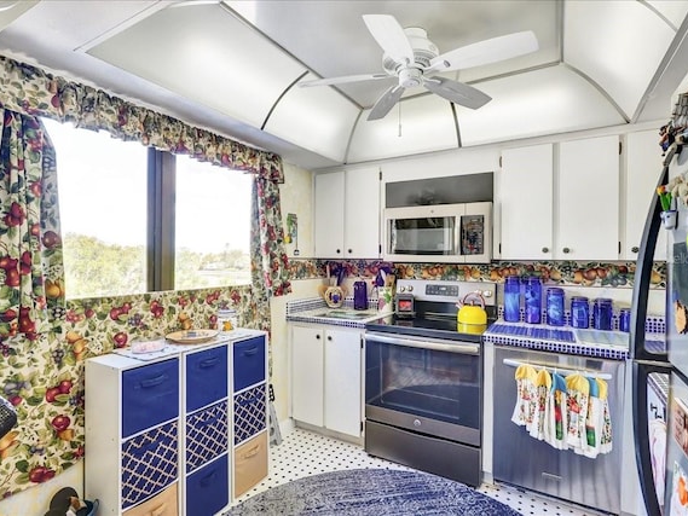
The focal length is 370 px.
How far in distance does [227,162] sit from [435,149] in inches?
59.9

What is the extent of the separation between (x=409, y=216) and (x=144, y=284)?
1894mm

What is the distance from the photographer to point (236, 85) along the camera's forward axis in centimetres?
212

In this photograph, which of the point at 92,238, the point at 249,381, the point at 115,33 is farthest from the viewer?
the point at 249,381

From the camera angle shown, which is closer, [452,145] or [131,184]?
[131,184]

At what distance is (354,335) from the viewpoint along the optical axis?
9.39 feet

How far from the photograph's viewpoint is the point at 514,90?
8.11 ft

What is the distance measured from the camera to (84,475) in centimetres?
185

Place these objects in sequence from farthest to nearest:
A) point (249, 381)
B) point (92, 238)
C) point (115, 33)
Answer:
point (249, 381) → point (92, 238) → point (115, 33)

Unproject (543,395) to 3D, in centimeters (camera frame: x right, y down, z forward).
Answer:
(113, 78, 215)

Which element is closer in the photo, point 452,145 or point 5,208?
point 5,208

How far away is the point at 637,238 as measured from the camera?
88.9 inches

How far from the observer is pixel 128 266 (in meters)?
2.11

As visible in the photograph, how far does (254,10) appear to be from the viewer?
176 cm

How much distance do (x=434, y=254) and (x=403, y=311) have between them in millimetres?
613

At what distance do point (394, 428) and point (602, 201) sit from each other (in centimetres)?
202

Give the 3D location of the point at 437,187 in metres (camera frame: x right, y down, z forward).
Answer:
(0.71, -0.54, 2.90)

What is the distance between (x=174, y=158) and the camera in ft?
7.71

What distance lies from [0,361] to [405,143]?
273cm

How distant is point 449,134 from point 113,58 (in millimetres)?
2119

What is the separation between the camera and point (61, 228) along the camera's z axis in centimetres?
172

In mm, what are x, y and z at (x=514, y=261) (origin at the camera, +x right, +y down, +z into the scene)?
(1249, 27, 2772)

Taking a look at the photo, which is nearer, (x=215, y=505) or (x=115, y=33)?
(x=115, y=33)
